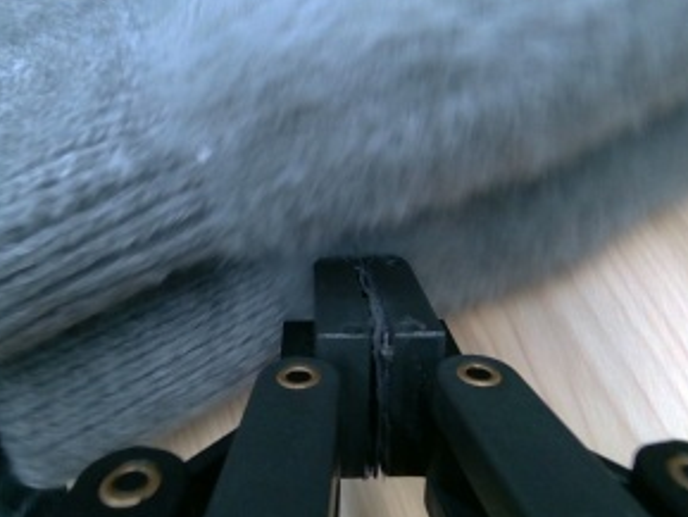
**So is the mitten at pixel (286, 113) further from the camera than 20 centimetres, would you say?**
no

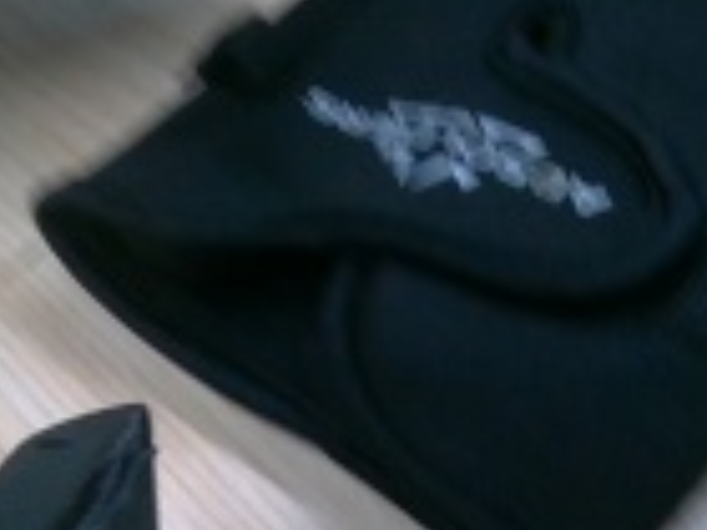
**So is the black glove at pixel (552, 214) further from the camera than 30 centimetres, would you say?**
no

